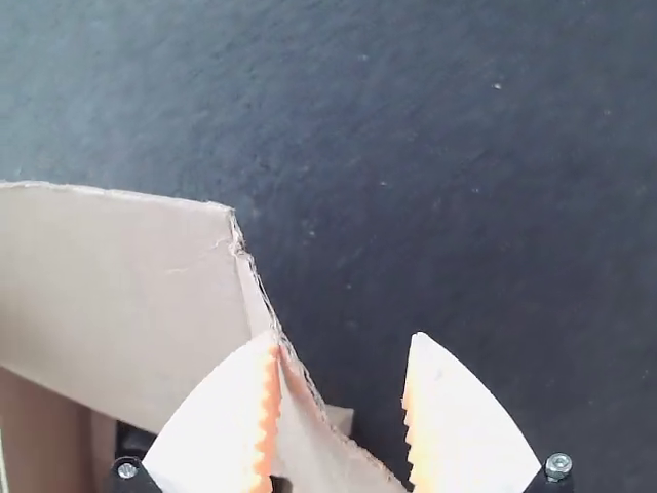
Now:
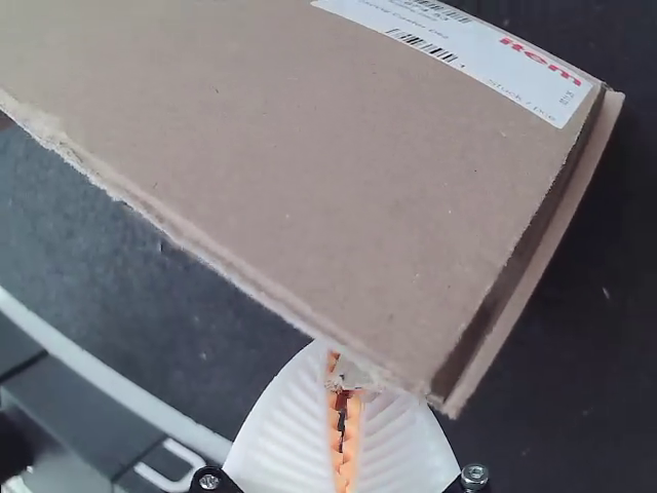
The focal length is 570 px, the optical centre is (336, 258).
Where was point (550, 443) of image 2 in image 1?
out of view
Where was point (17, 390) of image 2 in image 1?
out of view
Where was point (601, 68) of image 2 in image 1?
[351, 398]
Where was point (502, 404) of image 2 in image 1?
out of view
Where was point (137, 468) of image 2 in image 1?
out of view
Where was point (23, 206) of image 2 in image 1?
out of view
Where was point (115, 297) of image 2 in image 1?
out of view
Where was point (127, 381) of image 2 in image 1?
out of view
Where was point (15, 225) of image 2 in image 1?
out of view
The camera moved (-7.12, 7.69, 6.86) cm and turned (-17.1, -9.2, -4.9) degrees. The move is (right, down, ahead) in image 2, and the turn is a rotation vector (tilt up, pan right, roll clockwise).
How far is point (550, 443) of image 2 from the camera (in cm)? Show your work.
Same point in image 1: out of view, so can't triangulate
Depth by eye ≈ 28.2 cm
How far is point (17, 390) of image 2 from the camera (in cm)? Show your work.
Same point in image 1: out of view, so can't triangulate
Depth by eye ≈ 40.6 cm
